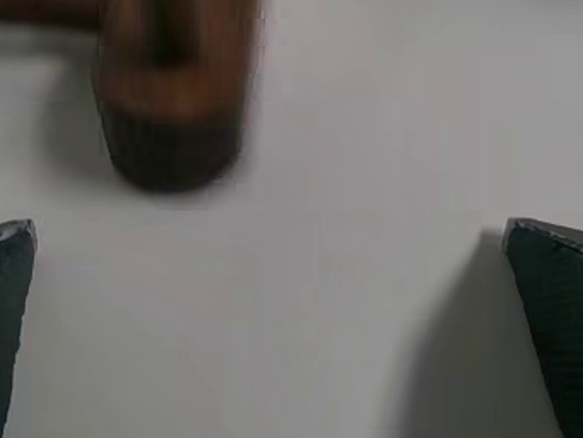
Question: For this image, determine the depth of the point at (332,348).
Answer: ~0.10 m

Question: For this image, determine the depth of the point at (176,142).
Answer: ~0.10 m

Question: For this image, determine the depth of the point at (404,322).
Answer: ~0.10 m

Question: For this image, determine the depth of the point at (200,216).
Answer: ~0.11 m

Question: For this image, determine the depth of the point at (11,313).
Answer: ~0.09 m

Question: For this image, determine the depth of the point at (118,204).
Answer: ~0.11 m

